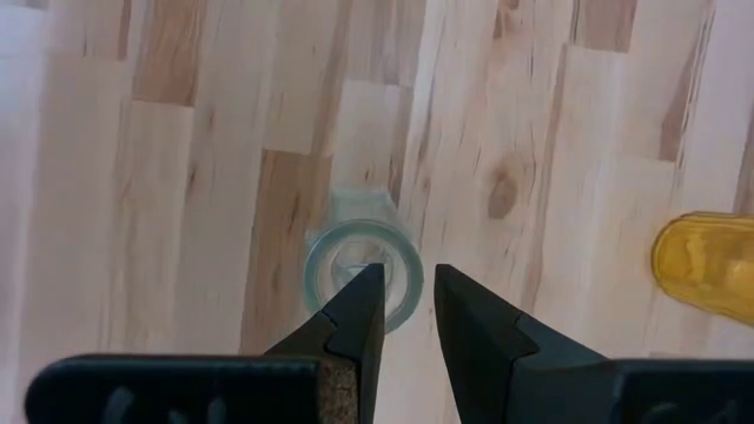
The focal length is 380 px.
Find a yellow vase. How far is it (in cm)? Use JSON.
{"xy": [702, 251], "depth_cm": 21.6}
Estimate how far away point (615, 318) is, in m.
0.253
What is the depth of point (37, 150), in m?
0.230
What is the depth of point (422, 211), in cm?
24.3
